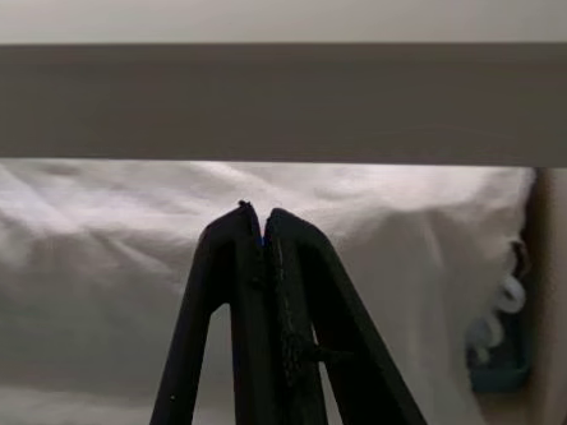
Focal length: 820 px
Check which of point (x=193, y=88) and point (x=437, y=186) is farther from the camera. Point (x=437, y=186).
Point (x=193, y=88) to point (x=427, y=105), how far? Approximately 14.6 cm.
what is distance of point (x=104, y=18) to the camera Approximately 53.2 cm.
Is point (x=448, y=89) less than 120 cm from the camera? Yep.
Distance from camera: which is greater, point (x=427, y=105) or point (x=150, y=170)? Point (x=150, y=170).
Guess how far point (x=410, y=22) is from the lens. Approximately 51.5 cm.
